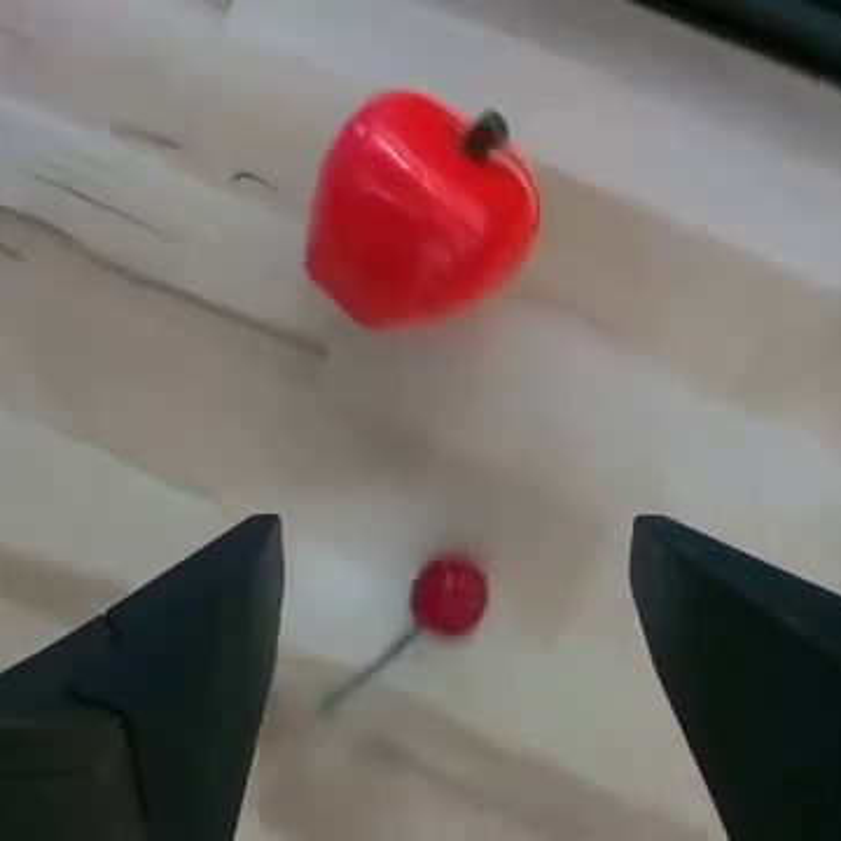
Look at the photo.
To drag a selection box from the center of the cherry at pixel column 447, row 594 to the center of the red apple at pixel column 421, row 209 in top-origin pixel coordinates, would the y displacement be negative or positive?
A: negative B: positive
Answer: A
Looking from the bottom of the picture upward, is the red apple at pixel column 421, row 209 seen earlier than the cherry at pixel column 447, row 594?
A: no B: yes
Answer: A
